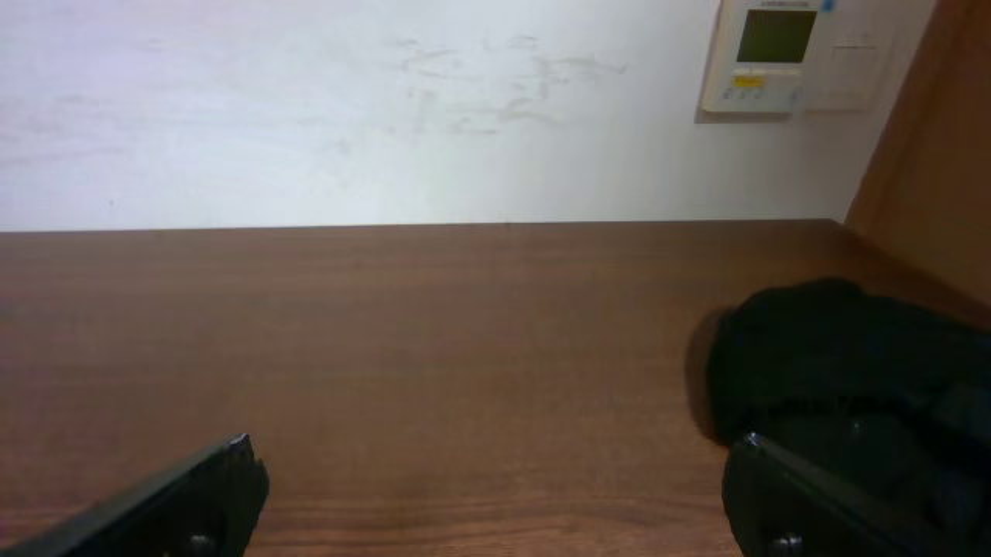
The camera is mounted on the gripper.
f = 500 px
- The gripper tips — how far from the dark fabric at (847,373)? Roughly is fine. Use a full sentence.
- Measured at the fingertips, my distance to the dark fabric is 32 centimeters.
